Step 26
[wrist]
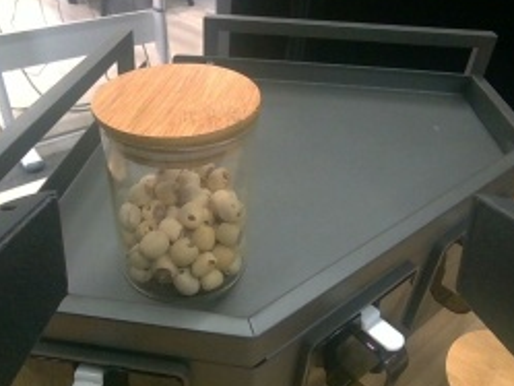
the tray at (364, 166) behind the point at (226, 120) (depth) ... 0.146 m
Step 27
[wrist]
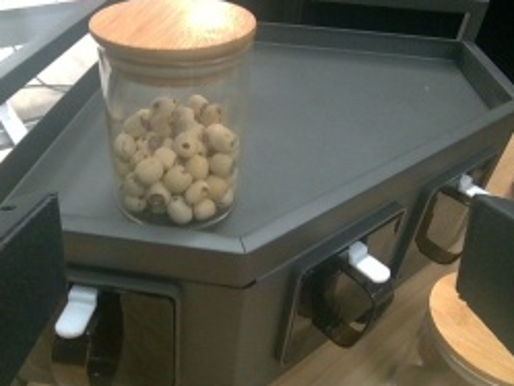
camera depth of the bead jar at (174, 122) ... 0.169 m
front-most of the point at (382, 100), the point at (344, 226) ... the point at (344, 226)
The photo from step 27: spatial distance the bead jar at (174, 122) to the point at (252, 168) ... 0.085 m
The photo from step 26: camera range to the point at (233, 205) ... 0.177 m
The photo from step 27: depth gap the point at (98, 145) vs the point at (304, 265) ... 0.050 m
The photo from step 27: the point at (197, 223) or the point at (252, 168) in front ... the point at (197, 223)
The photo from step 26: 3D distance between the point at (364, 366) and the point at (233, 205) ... 0.107 m
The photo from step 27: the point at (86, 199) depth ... 0.213 m
